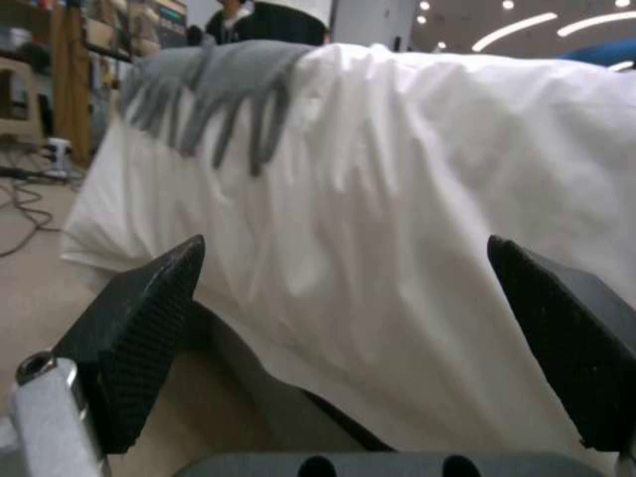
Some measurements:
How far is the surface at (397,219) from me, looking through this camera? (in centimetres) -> 28 centimetres
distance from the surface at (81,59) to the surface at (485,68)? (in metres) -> 2.52 metres
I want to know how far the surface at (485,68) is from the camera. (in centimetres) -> 27 centimetres
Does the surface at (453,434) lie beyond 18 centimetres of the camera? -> Yes
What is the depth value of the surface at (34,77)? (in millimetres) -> 2164 millimetres
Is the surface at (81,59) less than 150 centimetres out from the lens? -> No
